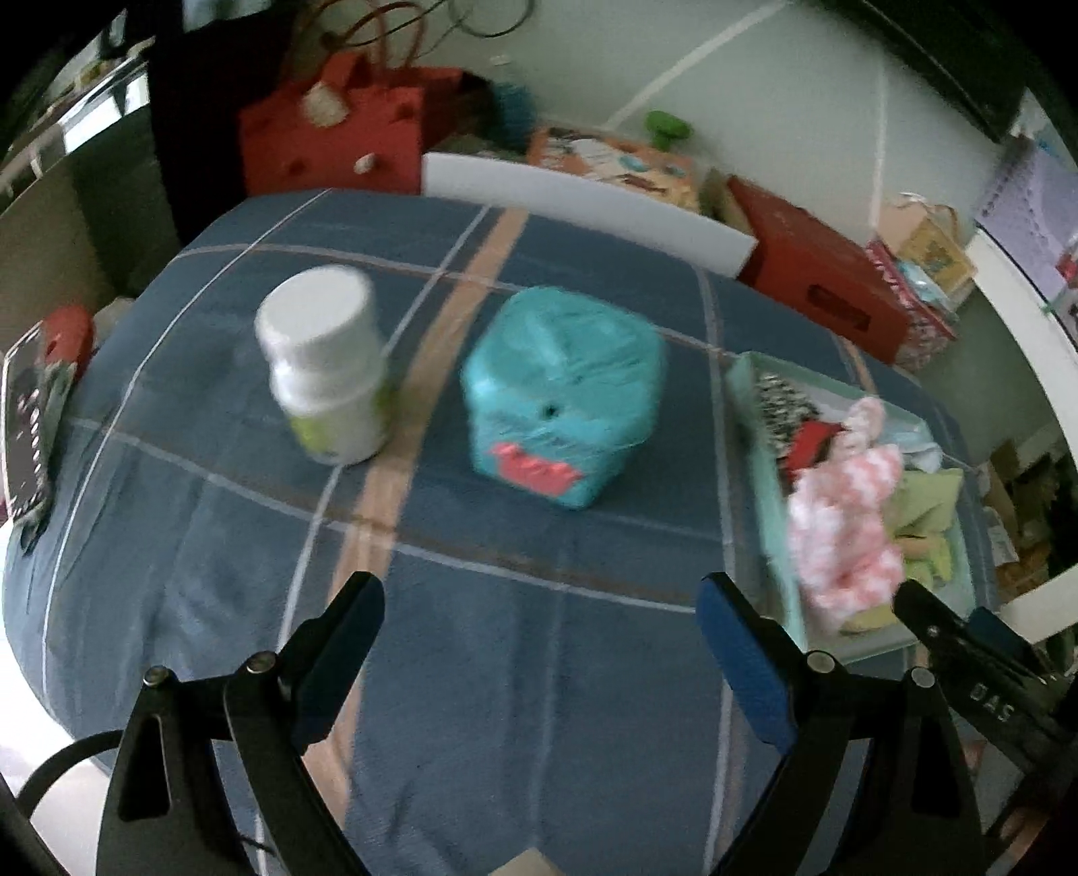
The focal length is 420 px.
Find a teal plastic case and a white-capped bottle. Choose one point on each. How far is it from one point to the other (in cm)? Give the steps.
Teal plastic case: pixel (563, 404), depth ≈ 15.7 cm
White-capped bottle: pixel (323, 377), depth ≈ 15.3 cm
Offset across the image ≈ 9.9 cm
Depth offset = 15.7 - 15.3 = 0.4 cm
Distance = √(offset across the image² + depth offset²) = √(9.9² + 0.4²) = 9.9 cm
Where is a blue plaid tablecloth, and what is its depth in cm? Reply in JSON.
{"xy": [539, 675], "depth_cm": 17.8}
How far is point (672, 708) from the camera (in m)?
0.18
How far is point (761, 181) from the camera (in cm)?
54.0
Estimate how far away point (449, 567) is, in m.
0.20
